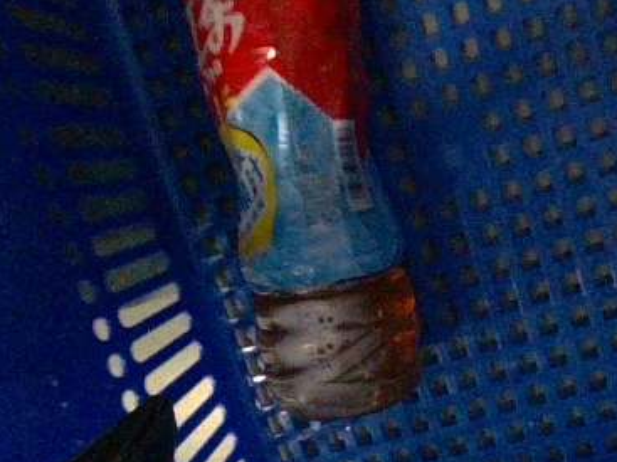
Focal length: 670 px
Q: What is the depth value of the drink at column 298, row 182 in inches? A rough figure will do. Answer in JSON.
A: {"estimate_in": 9}
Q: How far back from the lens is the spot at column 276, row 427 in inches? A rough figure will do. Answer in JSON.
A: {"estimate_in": 12}
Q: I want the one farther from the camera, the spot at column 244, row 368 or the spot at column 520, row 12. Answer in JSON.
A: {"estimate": "spot at column 244, row 368"}
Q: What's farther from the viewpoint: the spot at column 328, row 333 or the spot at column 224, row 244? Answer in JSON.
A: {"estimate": "spot at column 224, row 244"}
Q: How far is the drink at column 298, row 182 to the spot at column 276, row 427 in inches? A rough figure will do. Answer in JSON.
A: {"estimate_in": 5}
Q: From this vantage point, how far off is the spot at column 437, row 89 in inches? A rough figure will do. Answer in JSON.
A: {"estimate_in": 10}
